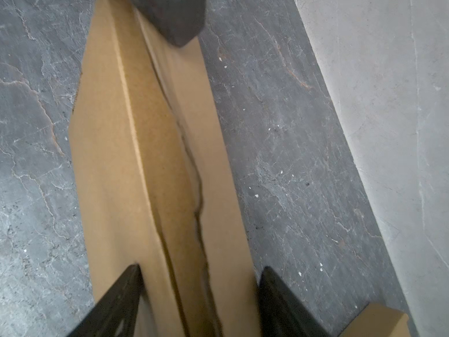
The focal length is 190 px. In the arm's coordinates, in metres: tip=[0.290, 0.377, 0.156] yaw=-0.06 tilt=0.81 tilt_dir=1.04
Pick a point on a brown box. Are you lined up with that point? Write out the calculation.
Brown box: at (161, 218)
Going straight down, the gripper lands at: (198, 274)
Gap right in the picture ≈ -0.026 m
Gap up in the picture ≈ 0.026 m
Picture right, in the arm's axes = (cos(yaw), sin(yaw)) = (cos(-0.06), sin(-0.06)) = (0.998, -0.060)
Picture up, in the arm's axes = (-sin(yaw), cos(yaw)) = (0.060, 0.998)
Move = gap right × picture right + gap up × picture up = -0.026 × (0.998, -0.060) + 0.026 × (0.060, 0.998) = (-0.024, 0.028) m
Goal = tip + move = (0.290, 0.377) + (-0.024, 0.028) = (0.266, 0.405) m
Distance to move = √((-0.024)² + 0.028²) = 0.037 m
Lined up (within 0.02 m)? 0.037 ≥ 0.02, so no
